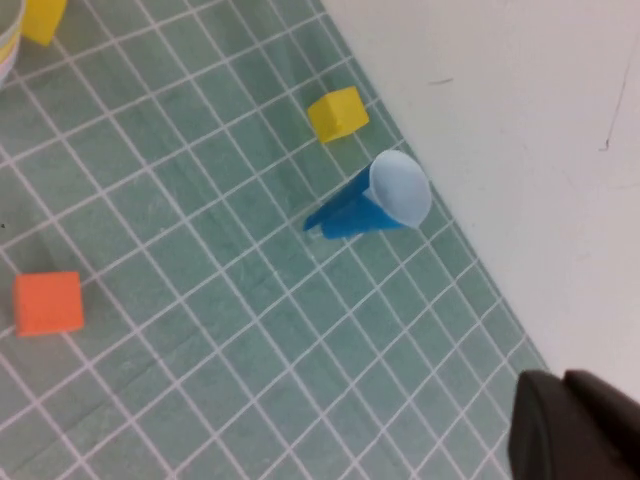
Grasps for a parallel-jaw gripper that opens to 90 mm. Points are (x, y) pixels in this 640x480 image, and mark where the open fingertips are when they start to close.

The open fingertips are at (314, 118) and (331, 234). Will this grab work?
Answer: No

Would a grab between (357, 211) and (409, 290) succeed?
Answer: No

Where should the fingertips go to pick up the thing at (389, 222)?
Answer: [[358, 154], [409, 232]]

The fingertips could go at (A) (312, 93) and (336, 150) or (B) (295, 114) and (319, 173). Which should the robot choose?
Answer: A

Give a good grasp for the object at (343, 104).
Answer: [[319, 91], [343, 147]]

